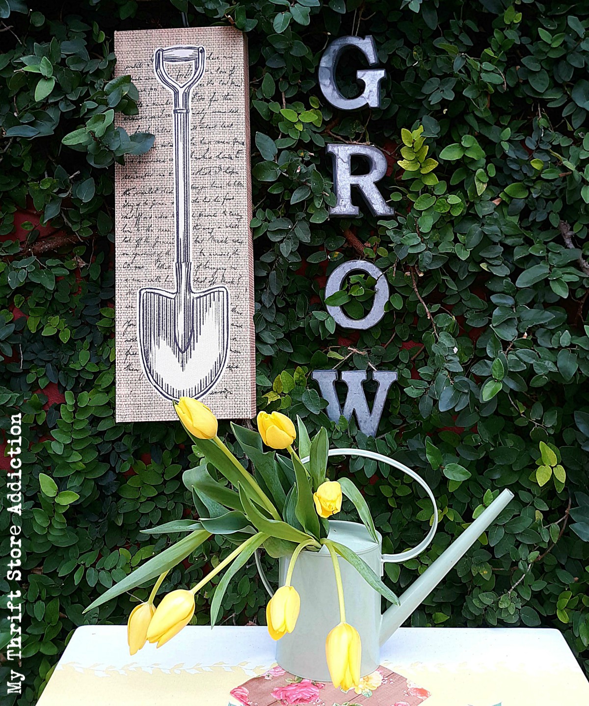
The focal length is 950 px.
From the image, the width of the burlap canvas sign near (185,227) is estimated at 15.6 cm.
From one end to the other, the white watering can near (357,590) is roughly 28.8 cm.
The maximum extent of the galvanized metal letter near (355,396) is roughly 9.6 cm.
